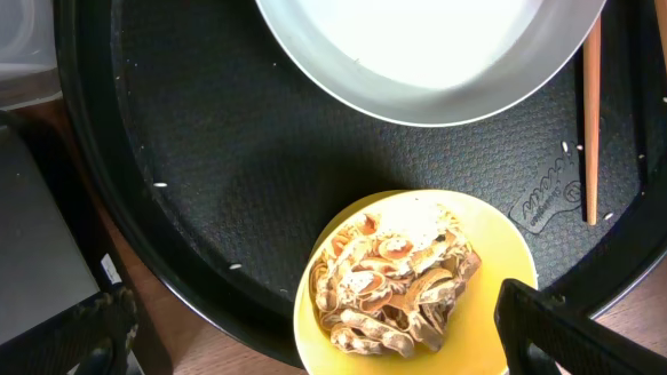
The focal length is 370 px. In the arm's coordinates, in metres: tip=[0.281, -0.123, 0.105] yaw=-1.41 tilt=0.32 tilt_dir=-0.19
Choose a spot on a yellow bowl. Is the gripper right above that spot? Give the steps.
Yellow bowl: pixel (471, 352)
Where the gripper would land: (294, 197)
Error right in the picture ~ 0.094 m
Error up in the picture ~ -0.080 m
Picture right, in the arm's axes = (cos(yaw), sin(yaw)) = (cos(-1.41), sin(-1.41)) = (0.160, -0.987)
Picture up, in the arm's axes = (-sin(yaw), cos(yaw)) = (0.987, 0.160)
Move = error right * picture right + error up * picture up = 0.094 * (0.160, -0.987) + (-0.080) * (0.987, 0.160) = (-0.064, -0.106) m
New position = tip + move = (0.281, -0.123) + (-0.064, -0.106) = (0.217, -0.229) m
Distance to move = sqrt((-0.064)**2 + (-0.106)**2) = 0.124 m
Lined up (within 0.02 m)? 0.124 >= 0.02, so no
